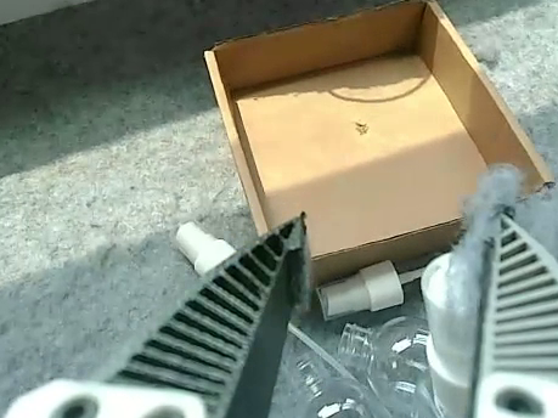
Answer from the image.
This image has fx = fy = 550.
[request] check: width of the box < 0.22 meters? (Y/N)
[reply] Y
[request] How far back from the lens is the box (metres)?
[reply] 0.339 meters
